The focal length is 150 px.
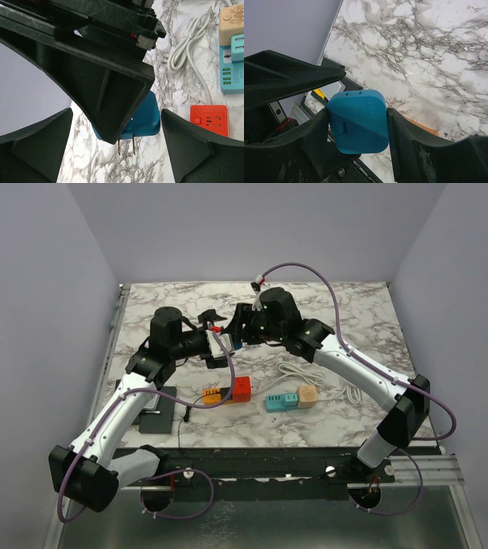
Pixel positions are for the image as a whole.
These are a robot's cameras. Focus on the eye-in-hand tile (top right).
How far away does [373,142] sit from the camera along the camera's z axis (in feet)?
0.474

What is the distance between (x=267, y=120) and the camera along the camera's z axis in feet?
0.519

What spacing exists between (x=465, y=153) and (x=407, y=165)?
1.74 inches

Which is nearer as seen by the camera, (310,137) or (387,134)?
(310,137)

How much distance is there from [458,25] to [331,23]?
48.5 centimetres

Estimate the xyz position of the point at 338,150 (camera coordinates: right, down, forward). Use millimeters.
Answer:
(-32, 64, 165)

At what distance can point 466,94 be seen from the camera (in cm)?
32.1

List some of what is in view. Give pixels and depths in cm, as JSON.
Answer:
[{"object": "blue plug", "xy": [358, 122], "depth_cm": 13.7}]

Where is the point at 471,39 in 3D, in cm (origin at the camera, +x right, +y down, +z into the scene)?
(22.9, -11.6, 32.3)

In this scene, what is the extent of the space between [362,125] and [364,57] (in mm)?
376

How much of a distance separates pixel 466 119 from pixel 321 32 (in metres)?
0.594

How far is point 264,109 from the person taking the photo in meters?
0.153

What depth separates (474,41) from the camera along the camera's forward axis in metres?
0.320

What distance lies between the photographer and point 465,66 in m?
0.326

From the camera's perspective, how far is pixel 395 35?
428mm

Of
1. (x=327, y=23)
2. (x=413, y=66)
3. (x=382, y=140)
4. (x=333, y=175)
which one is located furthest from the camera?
(x=327, y=23)

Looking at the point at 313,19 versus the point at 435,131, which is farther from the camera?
the point at 313,19

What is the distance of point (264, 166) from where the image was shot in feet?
0.169
